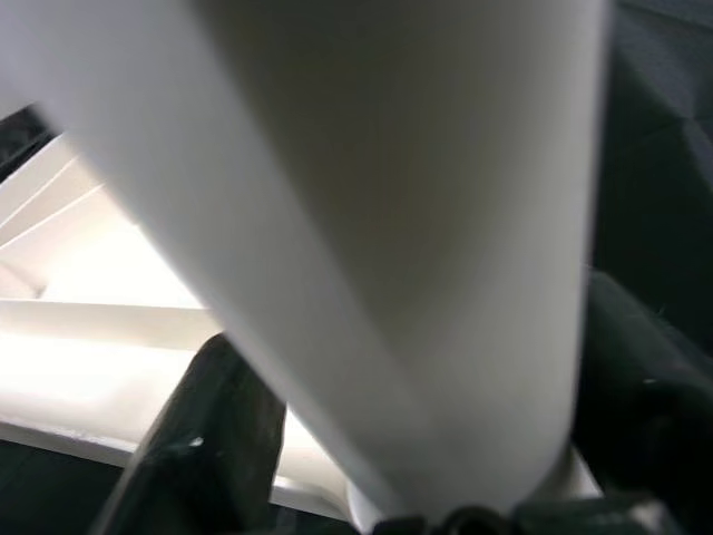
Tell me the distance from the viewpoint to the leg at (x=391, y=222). 0.052 metres
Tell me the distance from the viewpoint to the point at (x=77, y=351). 0.228 metres
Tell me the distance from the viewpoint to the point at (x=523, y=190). 0.056 metres
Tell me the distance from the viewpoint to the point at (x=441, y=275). 0.055 metres
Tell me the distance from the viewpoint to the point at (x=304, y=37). 0.043 metres
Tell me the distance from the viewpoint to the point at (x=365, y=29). 0.043 metres
